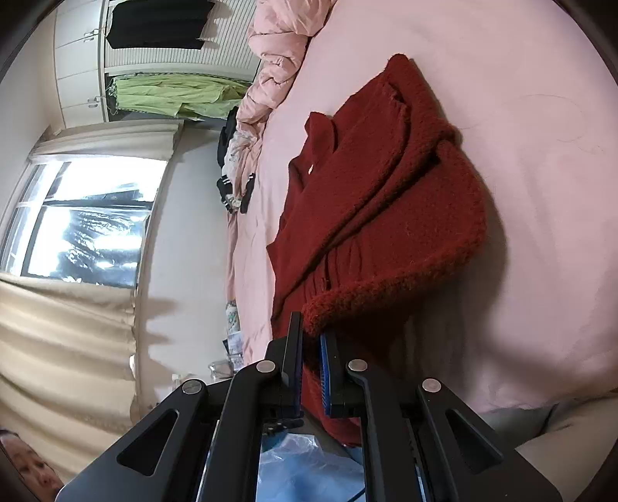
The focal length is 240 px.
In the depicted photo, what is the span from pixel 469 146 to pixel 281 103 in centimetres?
91.2

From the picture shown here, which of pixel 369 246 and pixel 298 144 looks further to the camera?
pixel 298 144

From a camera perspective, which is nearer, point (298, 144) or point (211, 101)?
point (298, 144)

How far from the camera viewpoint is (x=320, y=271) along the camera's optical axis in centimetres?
37.8

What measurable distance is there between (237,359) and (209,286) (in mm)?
465

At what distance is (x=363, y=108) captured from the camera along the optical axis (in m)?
0.281

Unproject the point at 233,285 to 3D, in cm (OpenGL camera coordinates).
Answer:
(-42.2, -18.8, -127.0)

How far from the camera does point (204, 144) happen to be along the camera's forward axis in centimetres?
167.9

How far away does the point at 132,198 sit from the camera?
4.409 ft

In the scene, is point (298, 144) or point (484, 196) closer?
point (484, 196)

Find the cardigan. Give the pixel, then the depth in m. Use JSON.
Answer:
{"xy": [370, 201], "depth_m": 0.260}

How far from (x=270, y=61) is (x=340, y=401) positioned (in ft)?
3.251

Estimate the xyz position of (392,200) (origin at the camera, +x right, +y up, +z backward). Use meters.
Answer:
(0.088, 0.054, -0.235)

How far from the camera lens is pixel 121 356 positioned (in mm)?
863

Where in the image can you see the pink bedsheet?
(541, 154)

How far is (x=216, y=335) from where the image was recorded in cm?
114.1

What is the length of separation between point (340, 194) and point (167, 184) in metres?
1.559

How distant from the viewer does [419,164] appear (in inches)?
7.46

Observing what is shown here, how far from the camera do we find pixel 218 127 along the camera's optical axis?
177.3 centimetres
